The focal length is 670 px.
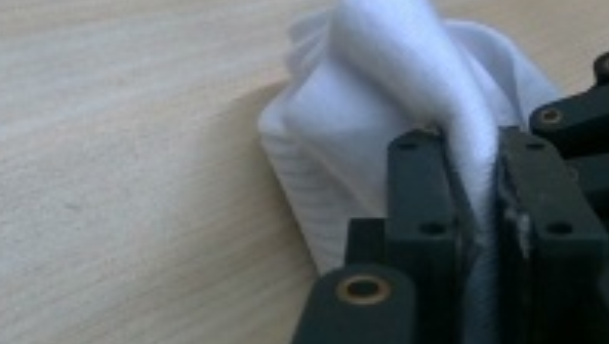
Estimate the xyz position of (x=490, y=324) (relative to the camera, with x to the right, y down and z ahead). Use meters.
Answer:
(0.024, 0.019, 0.083)

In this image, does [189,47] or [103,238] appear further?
[189,47]

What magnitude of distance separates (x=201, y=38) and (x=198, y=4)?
10 mm

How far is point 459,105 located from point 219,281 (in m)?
0.075

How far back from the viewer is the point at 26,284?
13.2 cm

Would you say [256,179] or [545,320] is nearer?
[545,320]

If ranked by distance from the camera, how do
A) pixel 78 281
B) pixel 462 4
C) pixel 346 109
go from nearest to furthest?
pixel 346 109 < pixel 78 281 < pixel 462 4

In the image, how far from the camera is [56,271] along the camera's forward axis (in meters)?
0.135

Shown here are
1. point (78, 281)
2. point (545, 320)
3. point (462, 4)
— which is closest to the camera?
point (545, 320)

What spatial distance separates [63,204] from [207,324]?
0.037 meters

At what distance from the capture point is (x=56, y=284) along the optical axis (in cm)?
13.5

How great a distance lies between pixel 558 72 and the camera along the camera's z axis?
0.772 feet

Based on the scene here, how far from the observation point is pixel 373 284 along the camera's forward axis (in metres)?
0.071

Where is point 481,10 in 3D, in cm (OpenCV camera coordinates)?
(6.2, -5.7, 22.7)

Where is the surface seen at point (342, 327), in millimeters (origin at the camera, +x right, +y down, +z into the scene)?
(4, 14, 63)

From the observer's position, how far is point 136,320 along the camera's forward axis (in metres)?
0.138

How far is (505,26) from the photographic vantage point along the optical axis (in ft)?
0.753

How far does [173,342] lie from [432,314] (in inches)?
3.07

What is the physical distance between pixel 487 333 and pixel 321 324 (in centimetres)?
3.0

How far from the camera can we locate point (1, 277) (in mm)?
131

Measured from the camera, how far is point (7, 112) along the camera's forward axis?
142 millimetres
